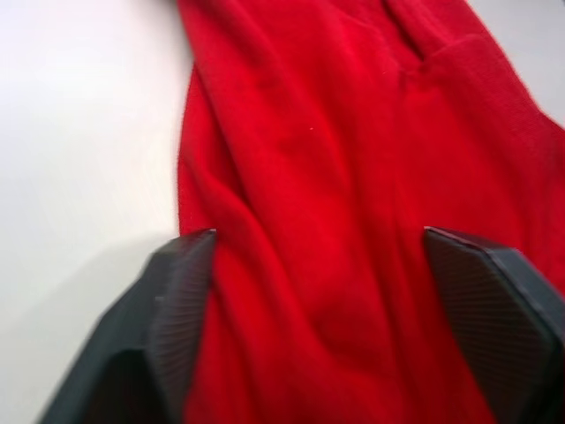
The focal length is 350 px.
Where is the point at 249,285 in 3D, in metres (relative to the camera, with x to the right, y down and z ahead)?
(-0.009, 0.019, 0.090)

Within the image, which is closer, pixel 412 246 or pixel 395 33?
pixel 412 246

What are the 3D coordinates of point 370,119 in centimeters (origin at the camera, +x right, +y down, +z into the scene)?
(2.8, -2.9, 10.9)

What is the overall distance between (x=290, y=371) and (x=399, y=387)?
0.096 ft

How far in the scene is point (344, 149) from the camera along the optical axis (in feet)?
0.35

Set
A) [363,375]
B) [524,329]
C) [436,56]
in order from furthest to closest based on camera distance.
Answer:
[436,56]
[363,375]
[524,329]

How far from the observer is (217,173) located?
0.11m

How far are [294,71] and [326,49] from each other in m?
0.01

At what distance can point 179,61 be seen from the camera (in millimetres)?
130

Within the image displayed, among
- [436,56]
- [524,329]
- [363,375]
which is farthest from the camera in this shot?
[436,56]

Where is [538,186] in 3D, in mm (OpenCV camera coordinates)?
(82, -8, 109)

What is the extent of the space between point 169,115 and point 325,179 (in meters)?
0.06

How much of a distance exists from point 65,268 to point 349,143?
0.298 feet

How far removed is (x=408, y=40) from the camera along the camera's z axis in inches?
5.36

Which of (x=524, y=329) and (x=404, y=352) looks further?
(x=404, y=352)

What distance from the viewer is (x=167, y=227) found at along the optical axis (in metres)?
0.11

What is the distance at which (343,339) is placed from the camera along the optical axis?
8.7 cm

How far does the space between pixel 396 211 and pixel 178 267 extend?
2.52 inches

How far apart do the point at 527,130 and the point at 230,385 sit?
0.12 m

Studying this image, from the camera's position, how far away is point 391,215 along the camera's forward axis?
0.10 m

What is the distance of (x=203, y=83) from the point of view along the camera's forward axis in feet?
0.38

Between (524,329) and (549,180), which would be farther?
(549,180)

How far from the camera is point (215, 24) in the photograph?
0.12 metres
